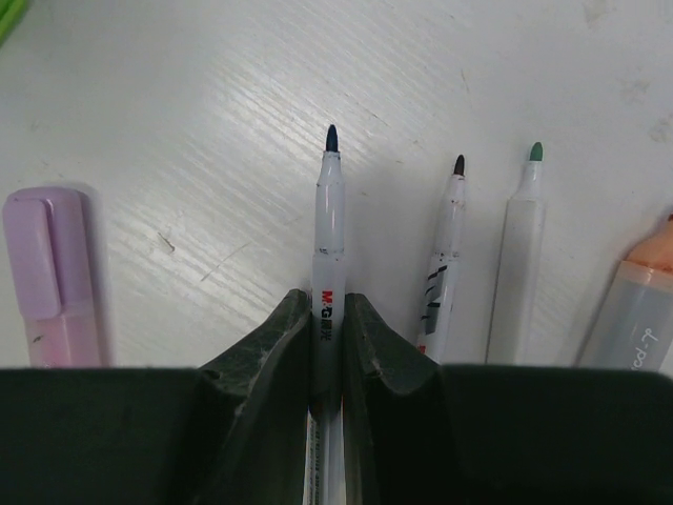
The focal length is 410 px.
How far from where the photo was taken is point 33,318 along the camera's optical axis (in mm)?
140

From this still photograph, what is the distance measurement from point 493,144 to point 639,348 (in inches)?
3.36

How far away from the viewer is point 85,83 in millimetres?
145

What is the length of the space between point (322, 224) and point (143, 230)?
6.9 centimetres

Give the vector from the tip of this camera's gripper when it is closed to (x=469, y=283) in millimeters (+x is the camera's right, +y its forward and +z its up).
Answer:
(52, 0, 6)

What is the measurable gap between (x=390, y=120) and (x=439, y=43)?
1.19 inches

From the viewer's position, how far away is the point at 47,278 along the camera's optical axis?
13.8 cm

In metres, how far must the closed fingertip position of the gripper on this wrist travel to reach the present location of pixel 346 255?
0.018

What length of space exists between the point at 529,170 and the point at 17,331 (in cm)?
19.9

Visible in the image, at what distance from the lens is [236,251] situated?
5.95 inches

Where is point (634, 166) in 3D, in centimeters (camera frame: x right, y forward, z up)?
(10.5, 14.3, 2.9)

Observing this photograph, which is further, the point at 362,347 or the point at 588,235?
the point at 588,235

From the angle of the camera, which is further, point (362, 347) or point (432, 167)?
point (432, 167)

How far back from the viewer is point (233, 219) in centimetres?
15.0

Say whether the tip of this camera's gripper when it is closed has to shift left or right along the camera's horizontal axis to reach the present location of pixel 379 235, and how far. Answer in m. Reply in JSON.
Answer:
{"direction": "right", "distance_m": 0.019}

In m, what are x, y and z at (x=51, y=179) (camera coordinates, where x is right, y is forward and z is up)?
(-0.104, 0.150, 0.026)

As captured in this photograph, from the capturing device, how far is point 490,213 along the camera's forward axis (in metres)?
0.146

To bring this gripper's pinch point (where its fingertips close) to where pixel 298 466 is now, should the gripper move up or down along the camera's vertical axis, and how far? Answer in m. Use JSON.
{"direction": "down", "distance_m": 0.030}

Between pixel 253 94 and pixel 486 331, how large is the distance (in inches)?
4.72

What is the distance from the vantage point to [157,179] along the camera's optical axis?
0.488 ft

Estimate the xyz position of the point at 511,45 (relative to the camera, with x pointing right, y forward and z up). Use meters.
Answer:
(0.061, 0.140, 0.069)

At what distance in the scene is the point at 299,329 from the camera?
0.101 m

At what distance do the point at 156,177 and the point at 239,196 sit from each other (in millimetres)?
31

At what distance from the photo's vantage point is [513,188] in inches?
5.72

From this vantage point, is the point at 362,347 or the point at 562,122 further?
the point at 562,122
